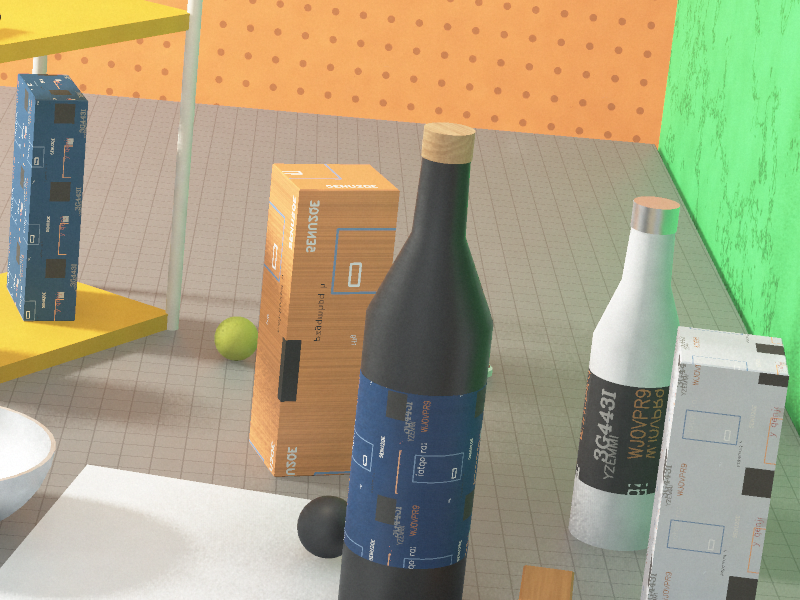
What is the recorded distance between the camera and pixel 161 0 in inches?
153.44

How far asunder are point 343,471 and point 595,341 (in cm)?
21.5

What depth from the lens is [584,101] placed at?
3.809 meters

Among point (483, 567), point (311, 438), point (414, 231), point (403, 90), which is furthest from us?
point (403, 90)

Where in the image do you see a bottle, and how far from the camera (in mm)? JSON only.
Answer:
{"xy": [420, 397], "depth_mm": 1463}

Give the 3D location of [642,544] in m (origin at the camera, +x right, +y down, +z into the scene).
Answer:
(0.161, 0.162, 1.663)

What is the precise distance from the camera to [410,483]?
58.26 inches

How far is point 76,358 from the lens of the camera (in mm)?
1913

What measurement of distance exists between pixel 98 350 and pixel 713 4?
33.50 inches

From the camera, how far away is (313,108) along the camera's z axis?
389.7 centimetres

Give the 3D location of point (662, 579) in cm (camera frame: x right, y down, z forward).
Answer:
(14.9, 15.9, 142.9)

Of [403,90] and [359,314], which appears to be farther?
[403,90]

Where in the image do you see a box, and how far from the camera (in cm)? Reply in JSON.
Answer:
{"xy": [317, 311], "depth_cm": 169.3}

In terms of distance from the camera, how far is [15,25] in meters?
1.820

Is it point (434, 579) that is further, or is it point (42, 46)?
point (42, 46)

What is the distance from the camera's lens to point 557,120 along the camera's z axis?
12.550ft

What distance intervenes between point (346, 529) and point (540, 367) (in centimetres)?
50.9

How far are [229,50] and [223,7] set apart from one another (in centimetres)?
6.8

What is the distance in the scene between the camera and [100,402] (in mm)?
1829
